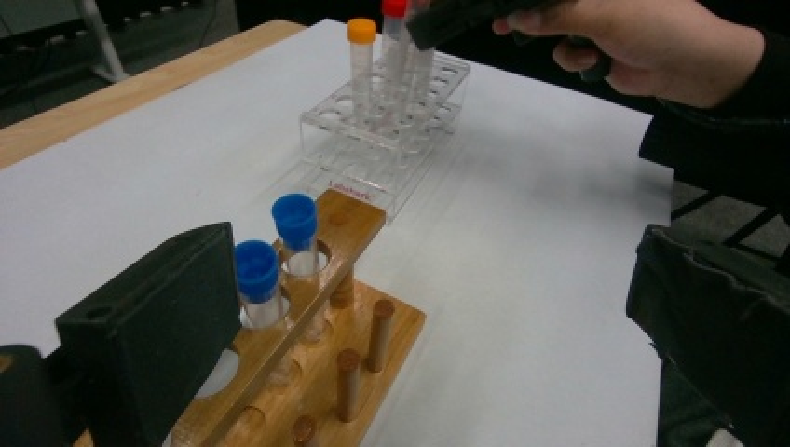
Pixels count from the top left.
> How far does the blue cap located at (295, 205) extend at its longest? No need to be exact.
about 2 cm
